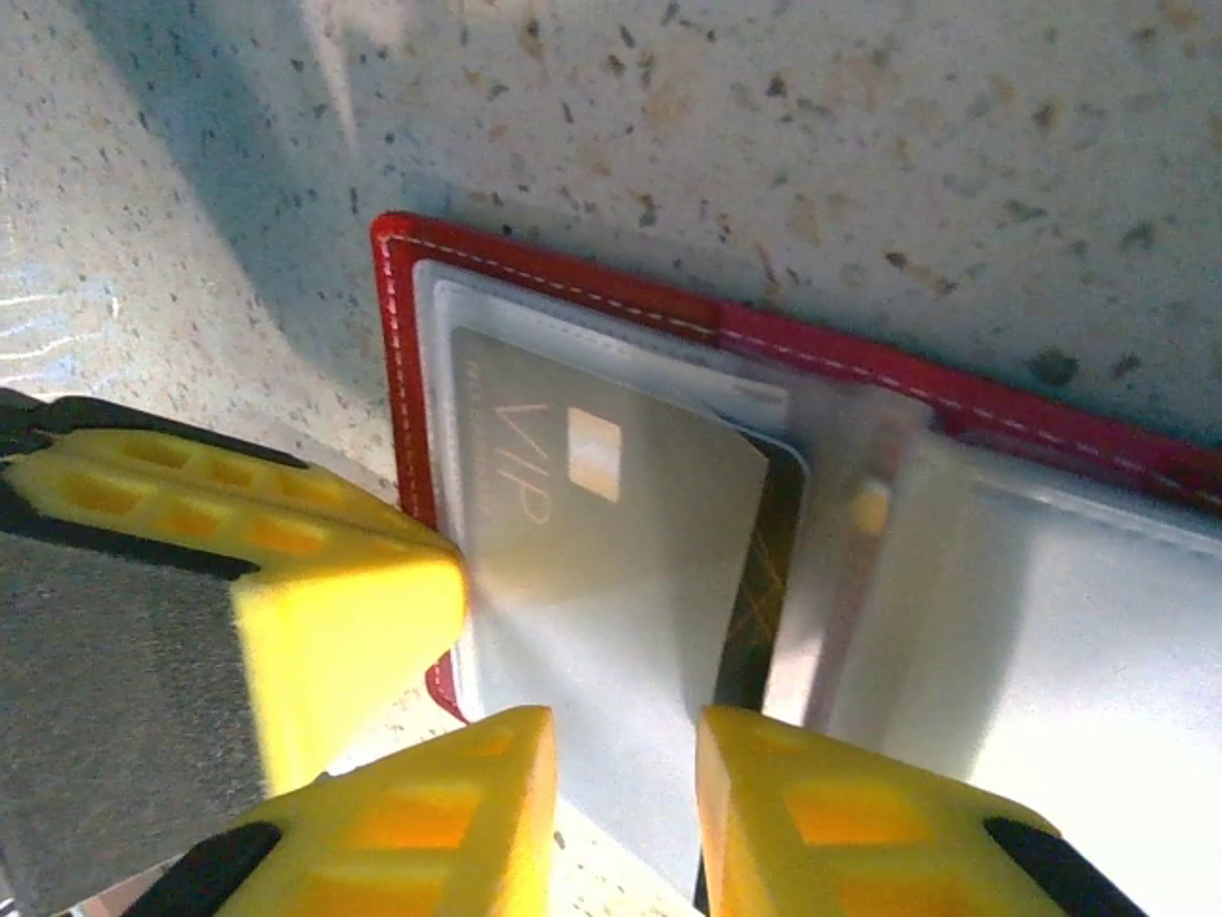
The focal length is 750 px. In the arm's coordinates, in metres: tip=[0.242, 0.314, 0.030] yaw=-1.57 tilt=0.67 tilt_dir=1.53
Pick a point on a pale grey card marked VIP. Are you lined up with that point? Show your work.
Pale grey card marked VIP: pixel (592, 554)
Spot straight below the gripper: (674, 696)
Gap right in the image ≈ -0.014 m
Gap up in the image ≈ 0.017 m
Image right, in the arm's axes = (cos(yaw), sin(yaw)) = (cos(-1.57), sin(-1.57)) = (0.001, -1.000)
Image up, in the arm's axes = (-sin(yaw), cos(yaw)) = (1.000, 0.001)
Move = gap right × image right + gap up × image up = -0.014 × (0.001, -1.000) + 0.017 × (1.000, 0.001) = (0.017, 0.014) m
Target = tip + move = (0.242, 0.314) + (0.017, 0.014) = (0.259, 0.328) m
Length of the move = √(0.017² + 0.014²) = 0.022 m
Lined up (within 0.02 m)? 0.022 ≥ 0.02, so no
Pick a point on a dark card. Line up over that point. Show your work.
Dark card: pixel (764, 574)
Spot straight below the gripper: (674, 696)
Gap right in the image ≈ 0.012 m
Gap up in the image ≈ 0.025 m
Image right, in the arm's axes = (cos(yaw), sin(yaw)) = (cos(-1.57), sin(-1.57)) = (0.001, -1.000)
Image up, in the arm's axes = (-sin(yaw), cos(yaw)) = (1.000, 0.001)
Move = gap right × image right + gap up × image up = 0.012 × (0.001, -1.000) + 0.025 × (1.000, 0.001) = (0.025, -0.012) m
Target = tip + move = (0.242, 0.314) + (0.025, -0.012) = (0.267, 0.302) m
Length of the move = √(0.025² + (-0.012)²) = 0.028 m
Lined up before the move (within 0.02 m)? 0.028 ≥ 0.02, so no
